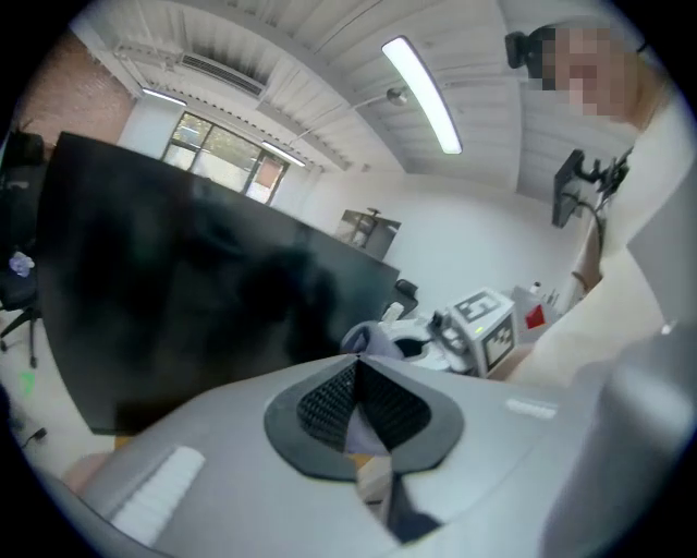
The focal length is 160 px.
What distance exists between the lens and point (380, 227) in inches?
79.25

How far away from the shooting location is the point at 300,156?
3.72 metres

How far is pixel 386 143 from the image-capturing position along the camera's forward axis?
2026 mm

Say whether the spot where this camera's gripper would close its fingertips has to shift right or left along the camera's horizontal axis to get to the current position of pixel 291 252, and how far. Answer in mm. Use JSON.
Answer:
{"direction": "left", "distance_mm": 89}

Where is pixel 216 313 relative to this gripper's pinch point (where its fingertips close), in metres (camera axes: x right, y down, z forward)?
(-0.169, -0.008, 0.052)

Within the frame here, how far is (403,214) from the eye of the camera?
2313 millimetres

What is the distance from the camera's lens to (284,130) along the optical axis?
273.0 cm

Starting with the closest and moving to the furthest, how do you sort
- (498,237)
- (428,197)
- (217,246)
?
1. (217,246)
2. (498,237)
3. (428,197)

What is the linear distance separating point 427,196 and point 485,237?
3.241 ft

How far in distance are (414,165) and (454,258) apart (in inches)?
68.03

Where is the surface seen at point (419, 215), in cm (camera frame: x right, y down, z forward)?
(98.1, -86.9, 217.8)

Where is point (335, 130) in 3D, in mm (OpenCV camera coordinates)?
(-284, -2700, 2451)

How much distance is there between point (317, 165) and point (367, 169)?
171.5 centimetres

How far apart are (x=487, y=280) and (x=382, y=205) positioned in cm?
186.6

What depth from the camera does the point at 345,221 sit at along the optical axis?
234.6cm

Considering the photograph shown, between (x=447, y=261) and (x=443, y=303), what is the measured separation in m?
0.54

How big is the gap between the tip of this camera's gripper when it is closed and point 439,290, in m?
2.10

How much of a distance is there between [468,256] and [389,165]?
2.09 meters

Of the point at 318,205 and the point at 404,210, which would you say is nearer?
the point at 404,210

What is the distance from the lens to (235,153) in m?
3.23

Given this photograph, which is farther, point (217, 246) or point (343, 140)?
point (343, 140)

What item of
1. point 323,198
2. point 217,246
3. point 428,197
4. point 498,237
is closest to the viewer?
point 217,246

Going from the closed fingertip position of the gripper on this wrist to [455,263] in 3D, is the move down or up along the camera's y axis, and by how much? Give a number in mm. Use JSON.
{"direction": "up", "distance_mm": 210}

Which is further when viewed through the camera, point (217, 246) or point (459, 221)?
point (459, 221)

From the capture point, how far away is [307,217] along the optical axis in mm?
3515

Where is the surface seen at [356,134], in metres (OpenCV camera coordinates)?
(0.093, -2.468, 2.349)

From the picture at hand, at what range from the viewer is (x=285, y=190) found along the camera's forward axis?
13.830 feet
